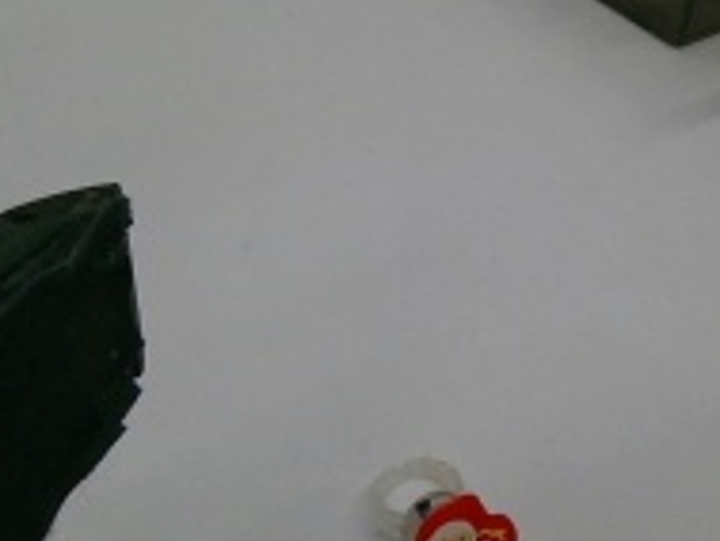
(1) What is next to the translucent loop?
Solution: A small red decorated piece is next to the translucent loop.
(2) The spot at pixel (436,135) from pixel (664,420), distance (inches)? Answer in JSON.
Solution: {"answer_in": 5.1}
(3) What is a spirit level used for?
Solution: A spirit level is used to check whether a surface is level or plumb.
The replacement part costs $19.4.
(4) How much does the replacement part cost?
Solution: $19.4
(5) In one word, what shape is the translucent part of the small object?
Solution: Ring
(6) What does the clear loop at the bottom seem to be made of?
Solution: It seems to be made of translucent plastic or rubber.
